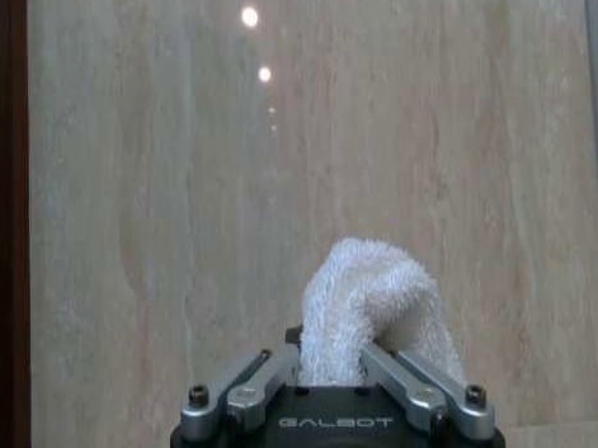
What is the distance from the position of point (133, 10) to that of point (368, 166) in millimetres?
222

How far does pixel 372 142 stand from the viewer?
0.34 m

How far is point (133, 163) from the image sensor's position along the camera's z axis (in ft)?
1.12

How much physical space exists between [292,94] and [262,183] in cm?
6.1

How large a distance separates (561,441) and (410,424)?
0.27 metres

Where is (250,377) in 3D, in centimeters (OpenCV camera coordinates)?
(-1.6, 3.9, 14.1)

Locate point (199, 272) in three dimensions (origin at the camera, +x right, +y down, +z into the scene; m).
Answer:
(-0.080, 0.029, 0.335)

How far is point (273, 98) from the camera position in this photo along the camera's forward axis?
34.0 centimetres

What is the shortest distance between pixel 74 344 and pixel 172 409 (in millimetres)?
89

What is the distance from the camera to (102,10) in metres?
0.35

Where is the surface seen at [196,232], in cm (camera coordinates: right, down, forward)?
(-8.4, 0.5, 33.6)

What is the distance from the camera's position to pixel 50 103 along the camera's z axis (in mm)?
344

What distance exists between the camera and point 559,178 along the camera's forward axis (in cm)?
33.1

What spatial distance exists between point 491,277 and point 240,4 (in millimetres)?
266

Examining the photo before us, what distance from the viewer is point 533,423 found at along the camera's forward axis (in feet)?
1.06

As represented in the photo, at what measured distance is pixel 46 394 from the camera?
0.33m

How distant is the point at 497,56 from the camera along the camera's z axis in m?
0.34

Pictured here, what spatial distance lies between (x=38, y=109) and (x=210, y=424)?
315 mm
